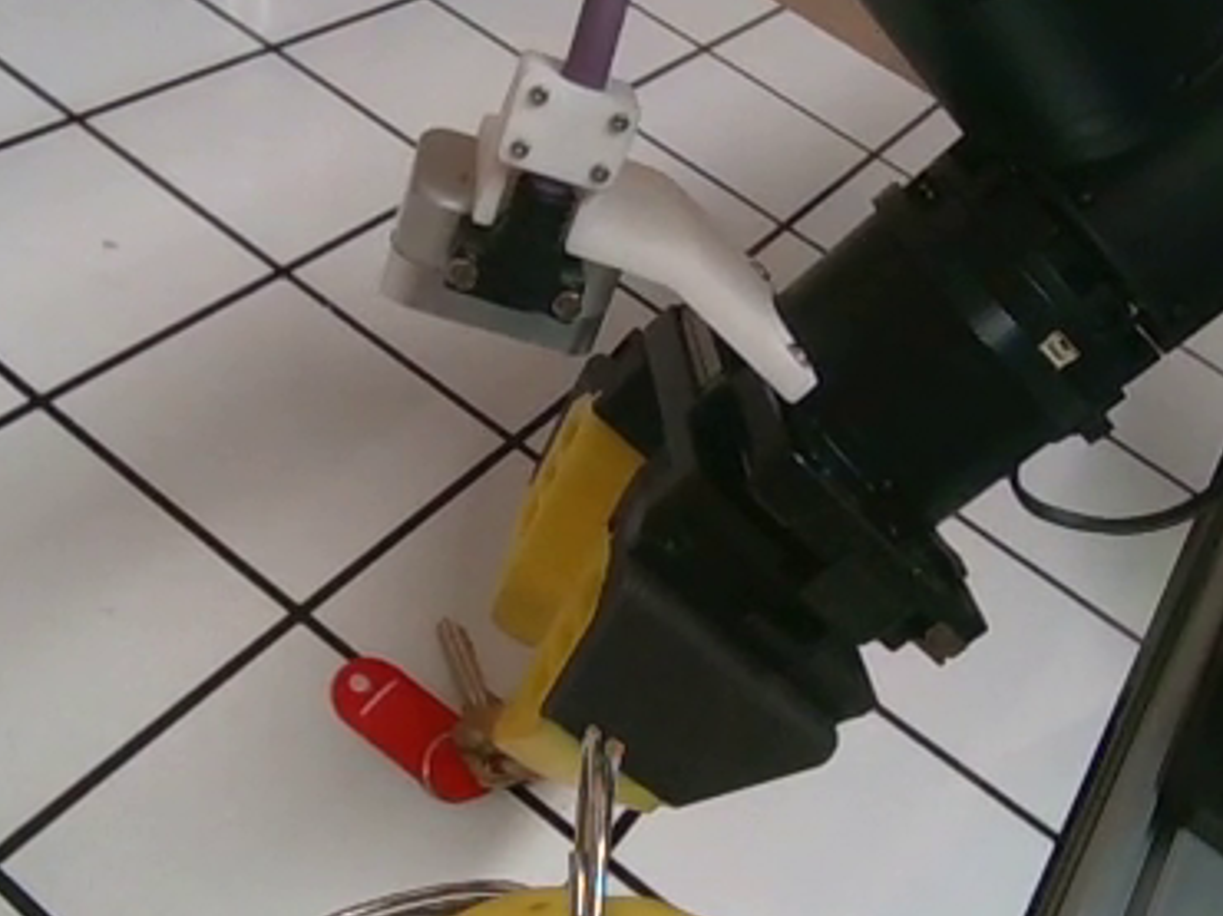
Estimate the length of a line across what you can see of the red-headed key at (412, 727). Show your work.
True size ≈ 4.9 cm
Edge pixels: (341, 669), (487, 788)
Size in pixels = √((487 - 341)² + (788 - 669)²) = 188 px
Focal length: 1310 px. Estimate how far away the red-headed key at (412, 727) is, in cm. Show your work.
Distance = focal length × true size / size in pixels = 1310 × 4.9 / 188 = 34.1 cm
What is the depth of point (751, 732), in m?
0.24
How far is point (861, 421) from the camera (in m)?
0.23
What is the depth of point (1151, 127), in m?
0.20
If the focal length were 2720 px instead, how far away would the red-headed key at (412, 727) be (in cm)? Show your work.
Distance = focal length × true size / size in pixels = 2720 × 4.9 / 188 = 70.9 cm
